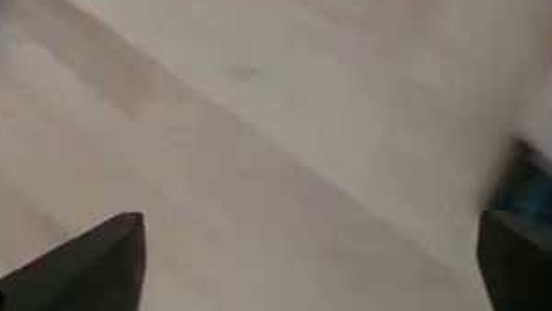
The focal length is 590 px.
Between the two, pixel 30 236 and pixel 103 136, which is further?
pixel 30 236

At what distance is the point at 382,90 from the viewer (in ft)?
0.63

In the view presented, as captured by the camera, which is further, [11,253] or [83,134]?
[11,253]

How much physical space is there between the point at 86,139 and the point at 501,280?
190 millimetres

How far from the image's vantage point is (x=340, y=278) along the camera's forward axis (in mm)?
218

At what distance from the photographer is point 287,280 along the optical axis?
228 mm

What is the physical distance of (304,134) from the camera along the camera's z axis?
0.681 ft

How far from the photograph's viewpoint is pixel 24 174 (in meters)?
0.27

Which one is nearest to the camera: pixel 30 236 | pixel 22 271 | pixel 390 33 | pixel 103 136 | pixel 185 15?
pixel 22 271

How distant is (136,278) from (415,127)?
0.388 feet

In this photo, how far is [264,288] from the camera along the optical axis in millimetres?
233

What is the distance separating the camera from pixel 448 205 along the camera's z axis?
0.639 ft

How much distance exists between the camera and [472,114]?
0.18 metres

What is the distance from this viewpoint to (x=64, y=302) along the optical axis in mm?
72

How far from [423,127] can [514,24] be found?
0.134 feet

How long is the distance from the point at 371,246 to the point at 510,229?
0.373 ft

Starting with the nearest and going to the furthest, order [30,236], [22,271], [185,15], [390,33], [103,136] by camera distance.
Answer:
[22,271] < [390,33] < [185,15] < [103,136] < [30,236]

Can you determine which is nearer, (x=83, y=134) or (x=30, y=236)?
(x=83, y=134)

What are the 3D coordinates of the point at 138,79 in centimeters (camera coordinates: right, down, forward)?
(-5.4, -3.0, 22.8)

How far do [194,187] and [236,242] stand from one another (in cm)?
2.7

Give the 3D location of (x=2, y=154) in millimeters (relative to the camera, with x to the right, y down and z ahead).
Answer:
(-128, 0, 270)

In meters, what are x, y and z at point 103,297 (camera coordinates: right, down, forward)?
(-0.025, 0.020, 0.084)

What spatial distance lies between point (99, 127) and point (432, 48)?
0.14 metres
